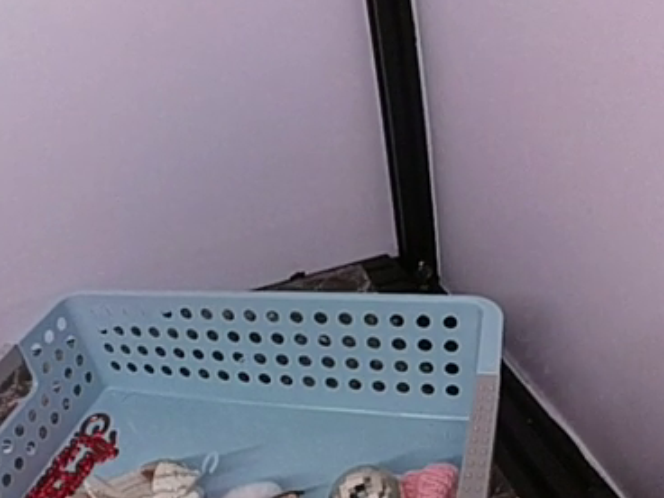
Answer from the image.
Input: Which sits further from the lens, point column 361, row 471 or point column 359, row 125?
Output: Point column 359, row 125
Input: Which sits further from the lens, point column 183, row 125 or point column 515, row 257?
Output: Point column 183, row 125
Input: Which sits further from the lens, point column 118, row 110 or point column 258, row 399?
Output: Point column 118, row 110
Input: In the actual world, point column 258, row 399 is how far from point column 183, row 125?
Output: 9.6 inches
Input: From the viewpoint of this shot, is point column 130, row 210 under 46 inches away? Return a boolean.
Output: True
